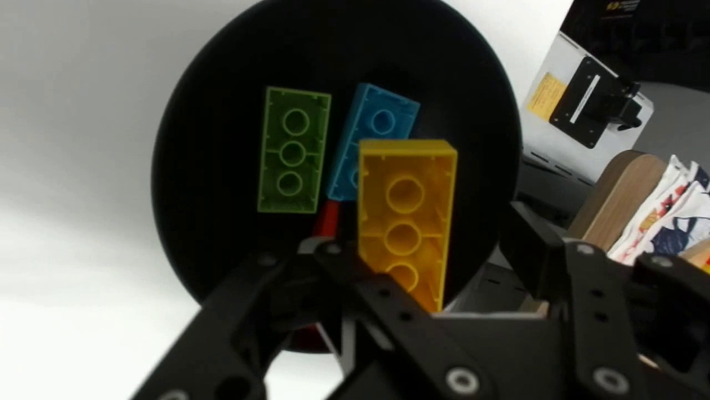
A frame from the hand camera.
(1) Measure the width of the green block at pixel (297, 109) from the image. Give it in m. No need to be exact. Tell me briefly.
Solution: The green block at pixel (297, 109) measures 0.03 m across.
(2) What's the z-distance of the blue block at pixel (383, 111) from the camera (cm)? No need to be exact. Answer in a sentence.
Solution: The range from the camera to the blue block at pixel (383, 111) is 21 cm.
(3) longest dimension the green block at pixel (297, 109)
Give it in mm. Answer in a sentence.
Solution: The longest side of the green block at pixel (297, 109) is approximately 63 mm.
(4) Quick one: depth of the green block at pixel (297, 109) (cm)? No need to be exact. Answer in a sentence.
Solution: The distance from the camera to the green block at pixel (297, 109) is 20 cm.
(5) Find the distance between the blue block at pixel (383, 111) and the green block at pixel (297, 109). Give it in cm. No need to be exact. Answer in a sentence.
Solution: The distance of the blue block at pixel (383, 111) from the green block at pixel (297, 109) is about 5 cm.
